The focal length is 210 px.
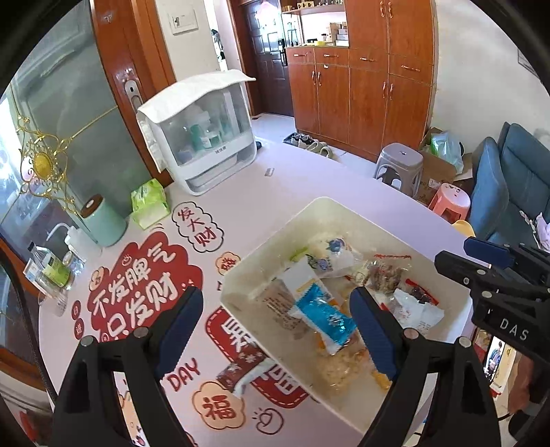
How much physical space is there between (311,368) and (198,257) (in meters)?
0.307

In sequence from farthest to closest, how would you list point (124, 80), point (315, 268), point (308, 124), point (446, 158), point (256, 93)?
1. point (256, 93)
2. point (308, 124)
3. point (446, 158)
4. point (124, 80)
5. point (315, 268)

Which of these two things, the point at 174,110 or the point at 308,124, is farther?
the point at 308,124

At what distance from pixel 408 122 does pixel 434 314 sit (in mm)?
1617

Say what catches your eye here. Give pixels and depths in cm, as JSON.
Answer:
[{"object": "white bin", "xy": [347, 213], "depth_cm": 33.6}, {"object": "brown packet", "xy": [240, 373], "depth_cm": 25.1}]

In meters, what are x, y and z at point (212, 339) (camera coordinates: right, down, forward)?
(-0.102, 0.176, 0.309)

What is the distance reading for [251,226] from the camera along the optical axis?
1.498ft

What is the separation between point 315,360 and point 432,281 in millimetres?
214

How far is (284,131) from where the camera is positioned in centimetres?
236.0

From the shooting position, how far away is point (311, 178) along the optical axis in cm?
53.5

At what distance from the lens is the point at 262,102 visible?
2855mm

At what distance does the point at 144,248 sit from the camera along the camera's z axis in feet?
1.525

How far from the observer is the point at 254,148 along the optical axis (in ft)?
1.955

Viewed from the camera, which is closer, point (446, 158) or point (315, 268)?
point (315, 268)

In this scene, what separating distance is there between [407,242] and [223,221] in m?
0.404

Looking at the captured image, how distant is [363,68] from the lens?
1.167m

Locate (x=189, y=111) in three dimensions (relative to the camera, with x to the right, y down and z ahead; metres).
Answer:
(-0.199, -0.290, 0.414)

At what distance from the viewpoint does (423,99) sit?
3.276 feet
